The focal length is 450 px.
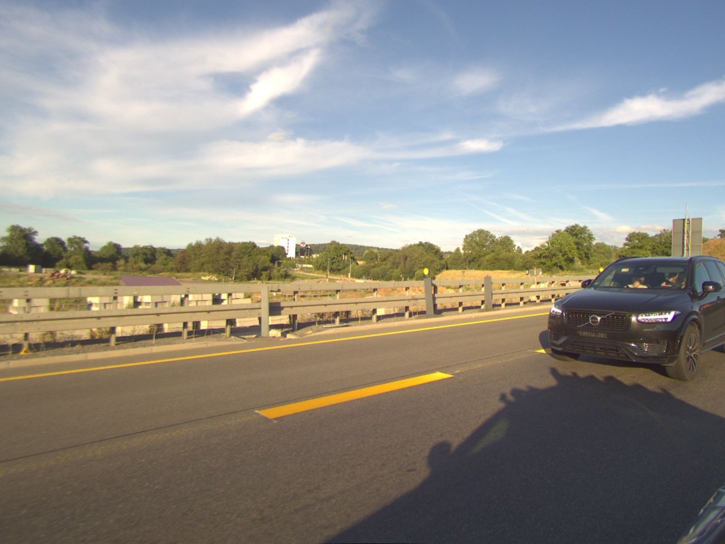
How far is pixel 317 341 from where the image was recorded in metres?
9.46

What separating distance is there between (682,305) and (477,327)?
5695 mm

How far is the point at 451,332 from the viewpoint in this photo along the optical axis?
10.8m

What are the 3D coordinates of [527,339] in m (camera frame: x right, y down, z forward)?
(3.52, 1.38, 9.55)

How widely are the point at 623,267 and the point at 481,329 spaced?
3842 mm

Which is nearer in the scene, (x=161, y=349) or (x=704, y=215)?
(x=161, y=349)

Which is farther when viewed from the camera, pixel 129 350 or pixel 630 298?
pixel 129 350

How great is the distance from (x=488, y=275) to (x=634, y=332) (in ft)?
31.3

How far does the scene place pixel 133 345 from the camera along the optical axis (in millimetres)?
8576

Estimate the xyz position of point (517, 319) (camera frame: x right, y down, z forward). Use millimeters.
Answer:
(4566, 1356, 13183)

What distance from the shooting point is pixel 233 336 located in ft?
33.0

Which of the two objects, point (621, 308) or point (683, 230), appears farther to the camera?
point (683, 230)

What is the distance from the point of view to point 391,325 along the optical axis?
1202 cm

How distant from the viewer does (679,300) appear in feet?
20.2

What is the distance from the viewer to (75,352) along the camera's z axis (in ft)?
25.5

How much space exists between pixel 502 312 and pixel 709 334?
885cm

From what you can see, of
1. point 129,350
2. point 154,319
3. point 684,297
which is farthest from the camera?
point 154,319

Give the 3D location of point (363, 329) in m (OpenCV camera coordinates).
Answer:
(0.02, 1.39, 11.28)

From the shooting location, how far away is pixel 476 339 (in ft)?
31.1

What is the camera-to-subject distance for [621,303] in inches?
248

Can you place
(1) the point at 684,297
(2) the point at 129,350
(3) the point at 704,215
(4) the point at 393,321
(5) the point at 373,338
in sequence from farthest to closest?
(3) the point at 704,215, (4) the point at 393,321, (5) the point at 373,338, (2) the point at 129,350, (1) the point at 684,297

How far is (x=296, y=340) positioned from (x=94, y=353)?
360 centimetres

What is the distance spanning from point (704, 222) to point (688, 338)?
3561cm
